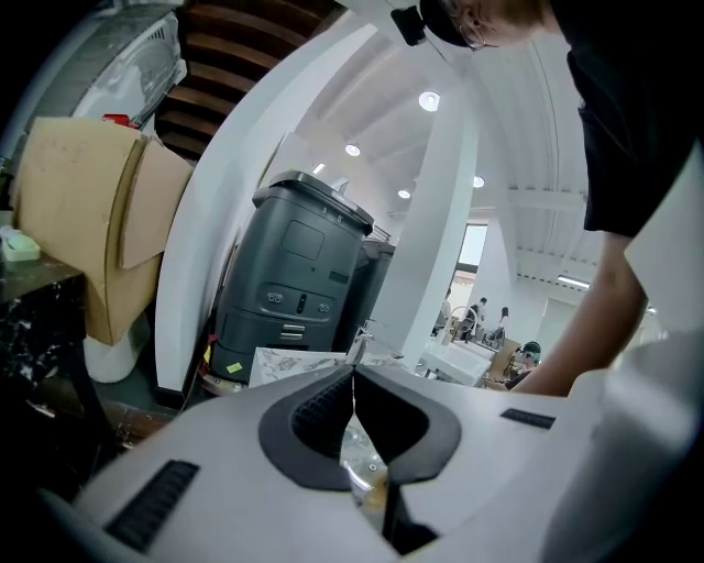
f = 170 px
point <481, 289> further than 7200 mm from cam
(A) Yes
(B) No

B

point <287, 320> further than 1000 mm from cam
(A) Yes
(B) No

B

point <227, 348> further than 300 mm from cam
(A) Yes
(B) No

A

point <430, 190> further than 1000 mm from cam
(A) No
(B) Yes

A

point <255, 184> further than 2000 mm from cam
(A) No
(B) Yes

A

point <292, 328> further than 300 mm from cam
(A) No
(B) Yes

B

